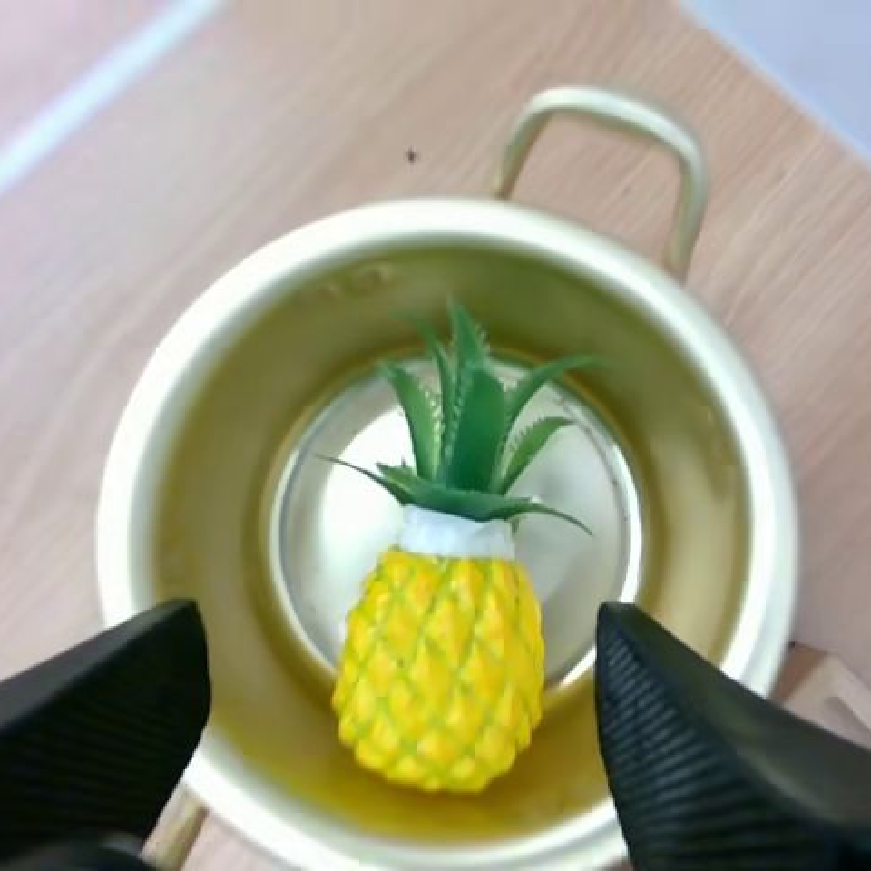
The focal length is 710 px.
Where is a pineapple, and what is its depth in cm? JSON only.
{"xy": [441, 670], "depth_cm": 17.4}
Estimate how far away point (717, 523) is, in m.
0.18
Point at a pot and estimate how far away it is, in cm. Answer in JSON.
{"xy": [227, 512], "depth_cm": 20.5}
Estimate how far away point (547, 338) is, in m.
0.21
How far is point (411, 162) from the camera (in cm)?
25.8
